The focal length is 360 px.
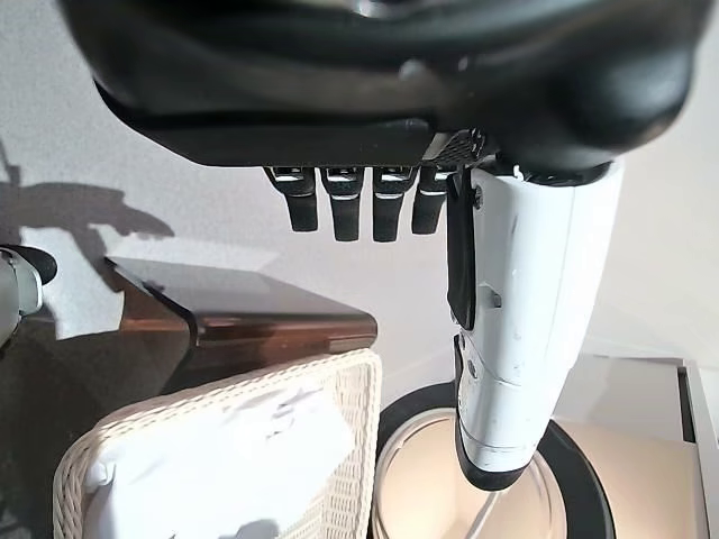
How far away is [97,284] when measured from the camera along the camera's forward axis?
54.6 centimetres

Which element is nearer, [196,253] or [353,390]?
[353,390]

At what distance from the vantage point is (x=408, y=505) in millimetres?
506

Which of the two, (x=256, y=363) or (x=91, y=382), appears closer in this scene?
(x=256, y=363)

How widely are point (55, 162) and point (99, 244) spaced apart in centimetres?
12.1

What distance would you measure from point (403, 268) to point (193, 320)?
763mm

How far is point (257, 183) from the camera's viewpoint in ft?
2.327

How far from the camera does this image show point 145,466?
0.258 m

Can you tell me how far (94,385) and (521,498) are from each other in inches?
24.74

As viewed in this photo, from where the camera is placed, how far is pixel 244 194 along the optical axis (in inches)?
27.23

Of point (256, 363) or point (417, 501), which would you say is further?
point (417, 501)

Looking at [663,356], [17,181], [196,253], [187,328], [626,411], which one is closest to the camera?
[187,328]

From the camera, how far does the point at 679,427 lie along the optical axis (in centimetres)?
84.1

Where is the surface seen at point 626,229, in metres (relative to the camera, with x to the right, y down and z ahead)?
(1.011, -0.128, 1.409)

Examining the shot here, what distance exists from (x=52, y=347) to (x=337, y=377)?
0.427m

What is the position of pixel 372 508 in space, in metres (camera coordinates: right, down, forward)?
(0.009, 0.352, 0.521)

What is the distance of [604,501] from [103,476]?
534 millimetres

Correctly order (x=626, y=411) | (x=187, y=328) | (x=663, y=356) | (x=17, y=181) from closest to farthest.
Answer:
(x=187, y=328), (x=17, y=181), (x=626, y=411), (x=663, y=356)

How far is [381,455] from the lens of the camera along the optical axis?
55.9 centimetres

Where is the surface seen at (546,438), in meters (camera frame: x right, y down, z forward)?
(0.259, 0.253, 0.521)

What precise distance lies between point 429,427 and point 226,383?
0.364 meters

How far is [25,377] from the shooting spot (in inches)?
19.35

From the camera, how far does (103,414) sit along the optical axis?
553mm
